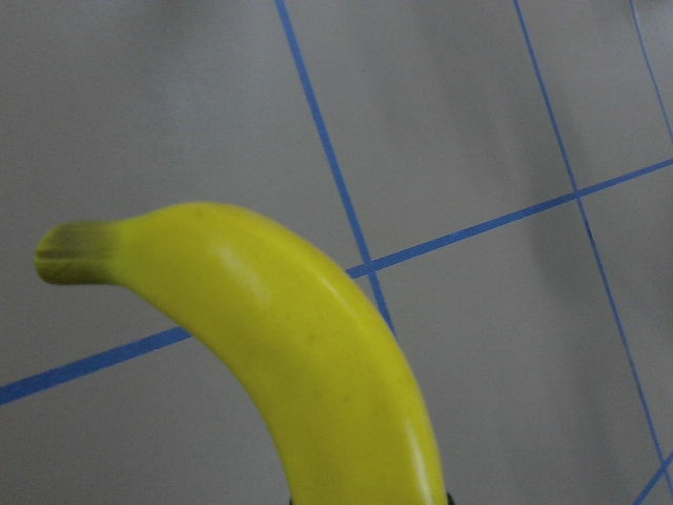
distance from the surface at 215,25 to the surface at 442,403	389 millimeters
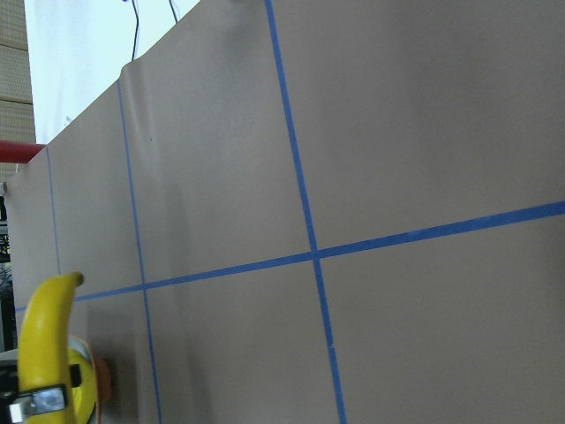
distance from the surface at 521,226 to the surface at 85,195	807 millimeters
